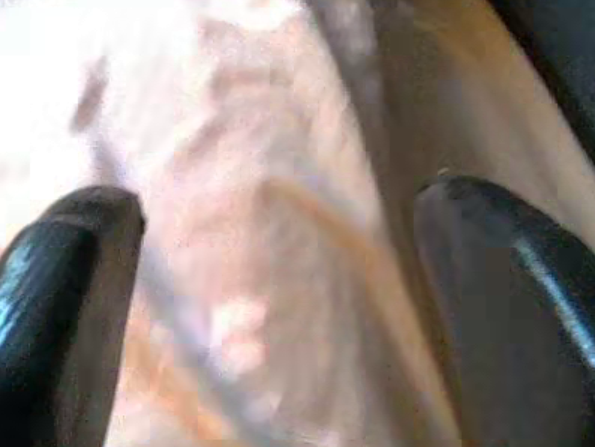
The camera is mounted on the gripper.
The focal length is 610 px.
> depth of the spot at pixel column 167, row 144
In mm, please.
That's 294 millimeters.
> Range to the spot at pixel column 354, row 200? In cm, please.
About 26.2 centimeters.
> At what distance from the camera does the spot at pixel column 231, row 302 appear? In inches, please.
The camera is 9.0 inches from the spot at pixel column 231, row 302.
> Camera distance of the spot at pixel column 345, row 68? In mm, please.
Roughly 332 millimeters.
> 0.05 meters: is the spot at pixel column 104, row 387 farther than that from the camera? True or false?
true
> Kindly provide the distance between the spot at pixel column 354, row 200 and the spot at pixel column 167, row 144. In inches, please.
Roughly 3.9 inches in a straight line.
